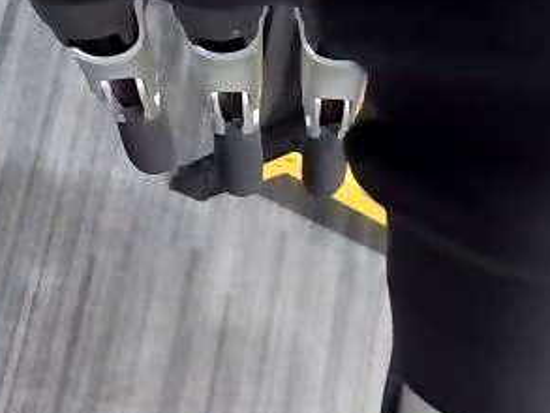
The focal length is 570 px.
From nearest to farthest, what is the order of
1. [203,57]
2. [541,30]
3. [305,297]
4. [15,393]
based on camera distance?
[541,30]
[203,57]
[15,393]
[305,297]

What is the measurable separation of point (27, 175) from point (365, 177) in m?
0.634

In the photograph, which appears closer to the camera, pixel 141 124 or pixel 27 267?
pixel 141 124

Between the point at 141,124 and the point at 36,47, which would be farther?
the point at 36,47

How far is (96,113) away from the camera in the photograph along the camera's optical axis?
2.293 feet

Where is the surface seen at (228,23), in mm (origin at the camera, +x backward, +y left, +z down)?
(-127, 9, -38)

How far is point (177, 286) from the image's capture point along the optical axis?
28.10 inches

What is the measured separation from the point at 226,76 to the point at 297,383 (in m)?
0.701

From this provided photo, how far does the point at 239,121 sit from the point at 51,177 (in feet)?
1.784

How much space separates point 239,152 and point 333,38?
11.4 centimetres

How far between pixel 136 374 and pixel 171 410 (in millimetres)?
63

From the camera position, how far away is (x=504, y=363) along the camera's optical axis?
0.065 metres

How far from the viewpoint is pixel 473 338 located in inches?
2.60

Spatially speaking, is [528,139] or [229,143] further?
[229,143]

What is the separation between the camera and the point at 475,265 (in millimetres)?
61

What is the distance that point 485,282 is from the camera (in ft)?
0.203

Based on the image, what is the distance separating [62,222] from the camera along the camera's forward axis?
2.148 ft

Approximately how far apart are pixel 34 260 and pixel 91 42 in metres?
0.558

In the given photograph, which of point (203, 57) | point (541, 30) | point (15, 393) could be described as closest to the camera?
point (541, 30)

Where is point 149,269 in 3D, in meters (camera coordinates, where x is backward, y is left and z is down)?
(-0.699, 0.150, 0.078)

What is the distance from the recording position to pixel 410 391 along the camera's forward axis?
79 mm

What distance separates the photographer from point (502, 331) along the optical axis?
2.49 inches

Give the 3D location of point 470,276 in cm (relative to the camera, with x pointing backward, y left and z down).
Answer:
(-6.3, -2.3, 0.8)
